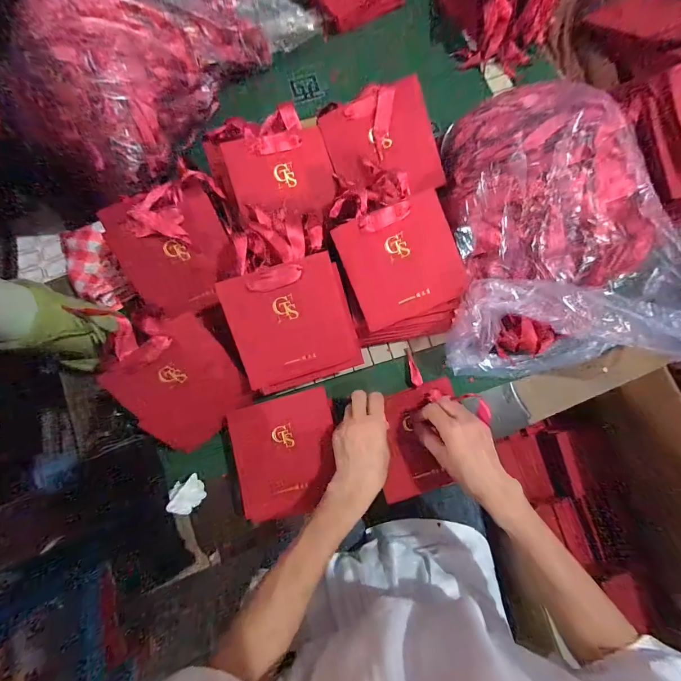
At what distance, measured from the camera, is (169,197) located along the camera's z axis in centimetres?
42.4

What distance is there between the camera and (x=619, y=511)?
696 mm

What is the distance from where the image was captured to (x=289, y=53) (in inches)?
22.81

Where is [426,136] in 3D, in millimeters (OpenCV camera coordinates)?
(115, -273, 435)

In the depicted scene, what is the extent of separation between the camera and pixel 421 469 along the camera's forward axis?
45.1cm

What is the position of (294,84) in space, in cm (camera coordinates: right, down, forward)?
(-8.4, -46.3, 58.9)

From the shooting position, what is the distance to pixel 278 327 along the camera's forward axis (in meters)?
0.40

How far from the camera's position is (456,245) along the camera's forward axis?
424 mm

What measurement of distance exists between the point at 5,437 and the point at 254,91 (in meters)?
0.65

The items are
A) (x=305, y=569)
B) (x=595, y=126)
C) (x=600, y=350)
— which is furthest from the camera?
(x=600, y=350)

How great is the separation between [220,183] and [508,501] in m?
0.54

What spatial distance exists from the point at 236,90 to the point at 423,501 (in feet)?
2.57

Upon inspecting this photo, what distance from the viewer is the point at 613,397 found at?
64.6 centimetres

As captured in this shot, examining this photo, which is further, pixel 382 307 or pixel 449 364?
pixel 449 364

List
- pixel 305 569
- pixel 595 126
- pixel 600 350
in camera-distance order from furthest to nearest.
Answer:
pixel 600 350
pixel 595 126
pixel 305 569

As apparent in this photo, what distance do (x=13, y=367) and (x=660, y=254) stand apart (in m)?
0.82

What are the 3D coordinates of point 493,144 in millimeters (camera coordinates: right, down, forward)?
(199, -255, 425)

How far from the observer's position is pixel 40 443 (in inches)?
16.03

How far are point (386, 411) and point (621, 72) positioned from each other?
2.298 feet

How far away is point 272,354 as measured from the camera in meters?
0.40

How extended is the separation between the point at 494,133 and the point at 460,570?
2.013 ft
